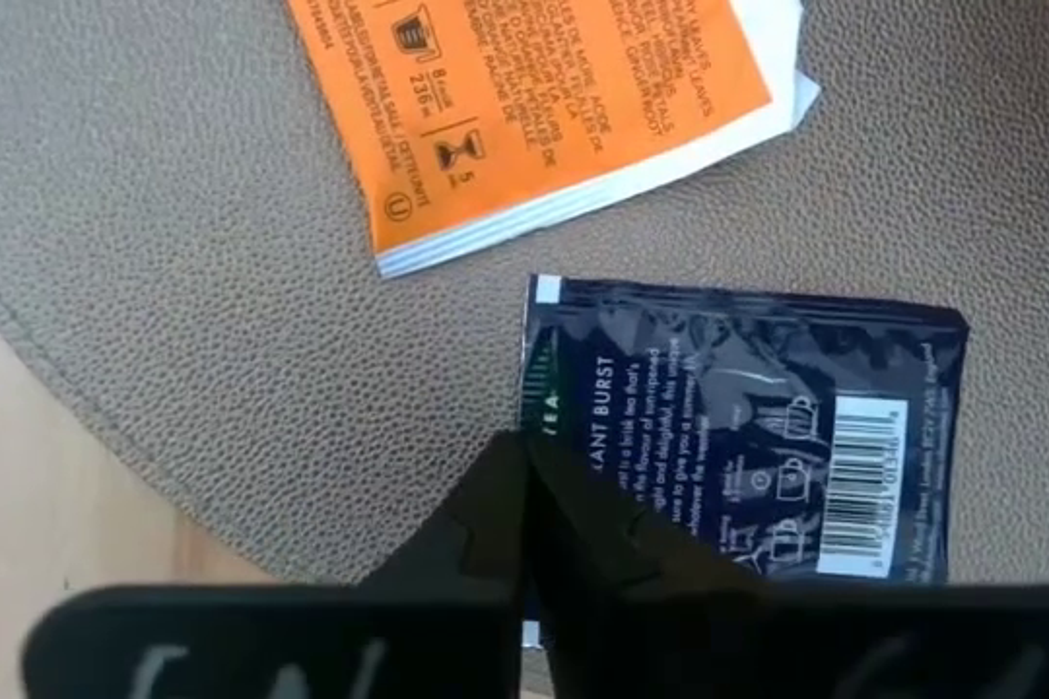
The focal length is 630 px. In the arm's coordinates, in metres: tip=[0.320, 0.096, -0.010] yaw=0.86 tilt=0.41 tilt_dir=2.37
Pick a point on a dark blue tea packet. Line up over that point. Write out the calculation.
Dark blue tea packet: pixel (754, 428)
Going straight down, the gripper lands at: (525, 464)
Error right in the picture ≈ 0.039 m
Error up in the picture ≈ 0.007 m
Picture right, in the arm's axes = (cos(yaw), sin(yaw)) = (cos(0.86), sin(0.86)) = (0.652, 0.758)
Picture up, in the arm's axes = (-sin(yaw), cos(yaw)) = (-0.758, 0.652)
Move = error right × picture right + error up × picture up = 0.039 × (0.652, 0.758) + 0.007 × (-0.758, 0.652) = (0.020, 0.034) m
Target = tip + move = (0.320, 0.096) + (0.020, 0.034) = (0.340, 0.130) m
Distance to move = √(0.020² + 0.034²) = 0.039 m
Lined up already (within 0.02 m)? 0.039 ≥ 0.02, so no
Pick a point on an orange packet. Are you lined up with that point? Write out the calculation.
Orange packet: pixel (541, 98)
Going straight down, the gripper lands at: (525, 464)
Error right in the picture ≈ 0.002 m
Error up in the picture ≈ 0.061 m
Picture right, in the arm's axes = (cos(yaw), sin(yaw)) = (cos(0.86), sin(0.86)) = (0.652, 0.758)
Picture up, in the arm's axes = (-sin(yaw), cos(yaw)) = (-0.758, 0.652)
Move = error right × picture right + error up × picture up = 0.002 × (0.652, 0.758) + 0.061 × (-0.758, 0.652) = (-0.045, 0.041) m
Target = tip + move = (0.320, 0.096) + (-0.045, 0.041) = (0.275, 0.137) m
Distance to move = √((-0.045)² + 0.041²) = 0.061 m
Lined up (within 0.02 m)? 0.061 ≥ 0.02, so no
